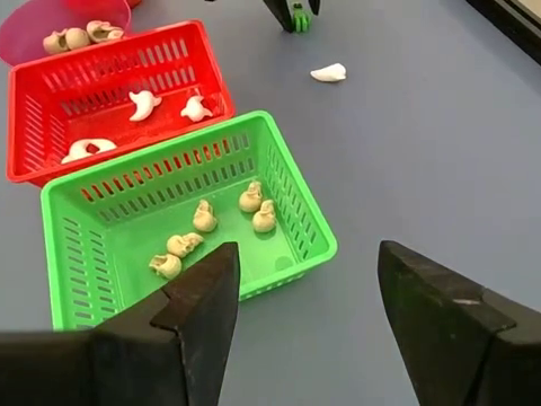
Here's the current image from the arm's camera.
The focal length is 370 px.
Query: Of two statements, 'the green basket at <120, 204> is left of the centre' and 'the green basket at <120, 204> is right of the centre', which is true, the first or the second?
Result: the first
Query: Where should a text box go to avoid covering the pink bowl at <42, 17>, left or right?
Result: right
